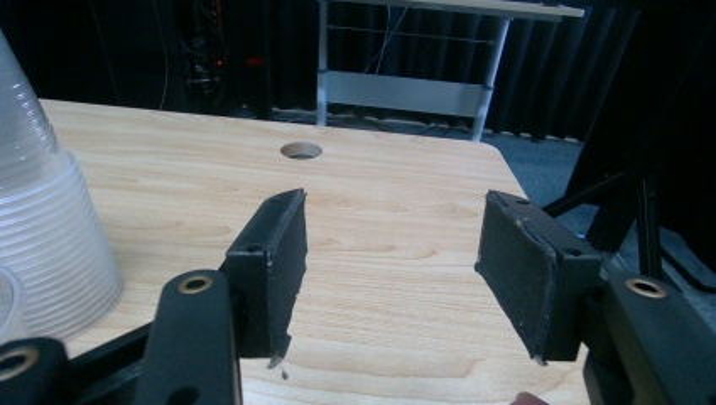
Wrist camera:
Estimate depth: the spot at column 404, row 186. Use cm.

The camera is 38.2 cm from the spot at column 404, row 186.

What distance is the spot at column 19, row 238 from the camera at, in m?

Roughly 0.167 m.

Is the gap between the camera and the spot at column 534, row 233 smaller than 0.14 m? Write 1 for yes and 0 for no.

1

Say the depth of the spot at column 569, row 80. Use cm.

Estimated at 199.1 cm.

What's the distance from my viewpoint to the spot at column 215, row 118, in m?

Roughly 0.506 m.

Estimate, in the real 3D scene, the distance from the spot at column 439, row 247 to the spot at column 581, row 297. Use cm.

About 23.3 cm apart.

